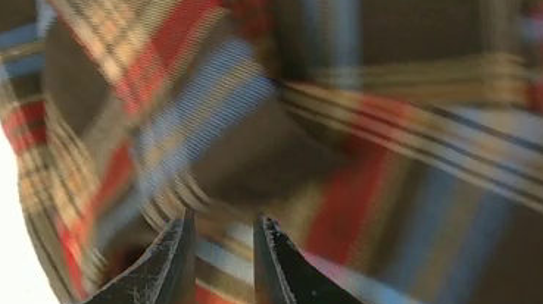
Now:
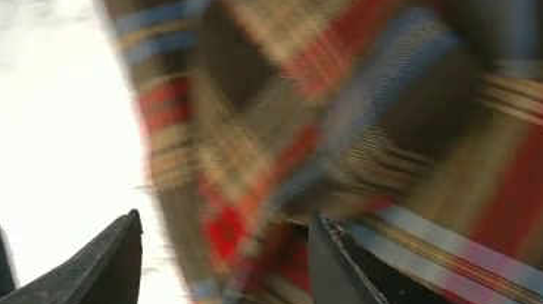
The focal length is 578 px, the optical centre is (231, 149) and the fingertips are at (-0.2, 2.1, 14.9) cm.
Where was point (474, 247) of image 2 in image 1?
[308, 256]
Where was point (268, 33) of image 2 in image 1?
[103, 53]
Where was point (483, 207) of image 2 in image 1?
[312, 217]
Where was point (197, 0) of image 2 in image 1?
[45, 22]
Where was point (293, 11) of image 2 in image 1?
[123, 33]
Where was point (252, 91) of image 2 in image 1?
[95, 109]
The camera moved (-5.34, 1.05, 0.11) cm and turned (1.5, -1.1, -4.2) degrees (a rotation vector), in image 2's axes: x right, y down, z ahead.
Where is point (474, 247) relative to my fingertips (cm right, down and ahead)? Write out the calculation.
In image 1: (308, 256)
Lens distortion: small
With the camera's turn undone = (308, 256) rotated by (-1.5, 1.1, 4.2) degrees = (311, 278)
Parallax in x = 311 - 474 = -163 px
Pixels from centre = 311 - 231 = 80 px
Depth = (focal length × move right - pixels from centre × move ahead) / parallax = (578 × (-5.34) - 80 × 0.11) / (-163) = (-3086.52 - 8.8) / (-163) = -3095.32 / (-163) = 19.0 cm
Right of the camera = (x - centre x) × depth / focal length = (474 - 231) × 19.0 / 578 = 8.0 cm
Down from the camera = (y - centre y) × depth / focal length = (247 - 149) × 19.0 / 578 = 3.2 cm
Offset = (right, down, depth) - fingertips = (8.0, 3.2, 19.0) - (-0.2, 2.1, 14.9) = (8.2, 1.1, 4.1) cm
Between the fingers? no
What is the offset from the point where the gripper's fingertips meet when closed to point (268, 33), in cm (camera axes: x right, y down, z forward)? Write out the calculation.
In image 1: (103, 53)
Lens distortion: small
With the camera's turn undone = (103, 53) rotated by (-1.5, 1.1, 4.2) degrees = (122, 60)
Parallax in x = 122 - 268 = -146 px
Pixels from centre = 122 - 231 = -109 px
Depth = (focal length × move right - pixels from centre × move ahead) / parallax = (578 × (-5.34) - (-109) × 0.11) / (-146) = (-3086.52 - (-11.99)) / (-146) = -3074.53 / (-146) = 21.1 cm
Right of the camera = (x - centre x) × depth / focal length = (268 - 231) × 21.1 / 578 = 1.4 cm
Down from the camera = (y - centre y) × depth / focal length = (33 - 149) × 21.1 / 578 = -4.2 cm
Offset = (right, down, depth) - fingertips = (1.4, -4.2, 21.1) - (-0.2, 2.1, 14.9) = (1.6, -6.3, 6.2) cm
Between the fingers? no
